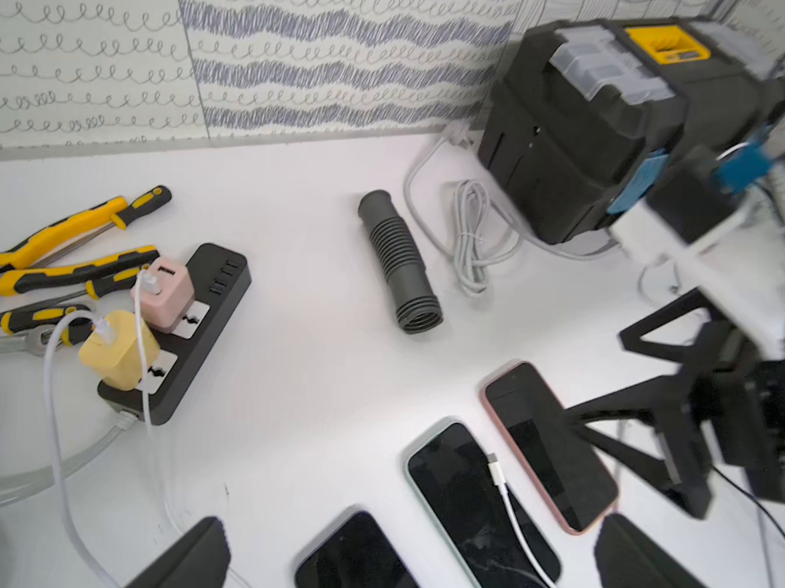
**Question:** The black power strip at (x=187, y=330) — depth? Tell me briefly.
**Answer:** 34.0 centimetres, roughly.

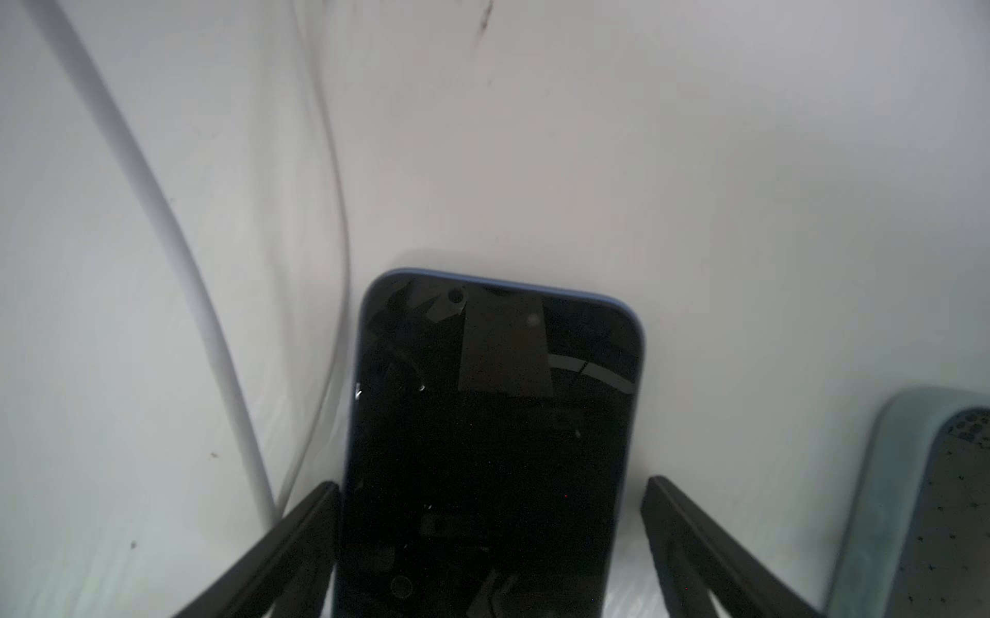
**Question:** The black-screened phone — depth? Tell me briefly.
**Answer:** 9.0 centimetres, roughly.

